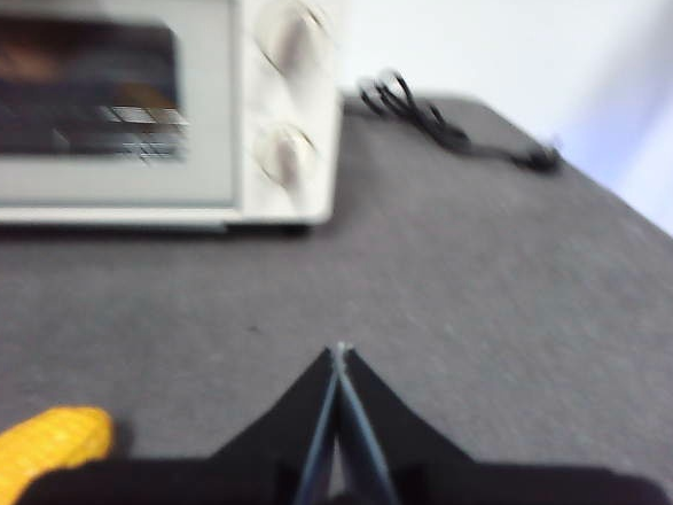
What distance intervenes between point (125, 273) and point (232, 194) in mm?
88

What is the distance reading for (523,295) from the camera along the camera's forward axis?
0.367m

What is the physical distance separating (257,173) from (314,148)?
0.042m

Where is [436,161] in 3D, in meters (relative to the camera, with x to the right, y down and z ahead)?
(0.109, -0.100, 0.567)

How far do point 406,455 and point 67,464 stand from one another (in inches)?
6.53

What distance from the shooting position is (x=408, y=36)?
757 millimetres

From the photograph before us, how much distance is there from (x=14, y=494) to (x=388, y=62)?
0.723 metres

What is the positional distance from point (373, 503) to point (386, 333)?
237mm

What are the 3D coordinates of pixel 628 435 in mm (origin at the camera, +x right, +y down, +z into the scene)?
(152, 95, 267)

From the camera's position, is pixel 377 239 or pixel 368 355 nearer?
pixel 368 355

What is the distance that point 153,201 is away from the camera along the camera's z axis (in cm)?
35.5

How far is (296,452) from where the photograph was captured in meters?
0.081

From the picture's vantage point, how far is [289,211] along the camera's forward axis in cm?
37.0

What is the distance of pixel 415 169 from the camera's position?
0.544m

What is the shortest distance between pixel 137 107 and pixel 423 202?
26.2 cm

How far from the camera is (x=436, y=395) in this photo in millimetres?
280

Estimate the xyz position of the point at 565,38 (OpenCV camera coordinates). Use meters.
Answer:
(0.351, -0.327, 0.795)

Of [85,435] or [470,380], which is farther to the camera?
[470,380]

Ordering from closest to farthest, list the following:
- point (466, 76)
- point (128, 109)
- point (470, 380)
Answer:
point (470, 380) → point (128, 109) → point (466, 76)

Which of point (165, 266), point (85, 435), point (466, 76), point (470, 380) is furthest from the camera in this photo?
point (466, 76)

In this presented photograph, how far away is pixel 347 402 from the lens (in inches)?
4.13

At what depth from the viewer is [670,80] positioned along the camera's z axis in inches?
33.77
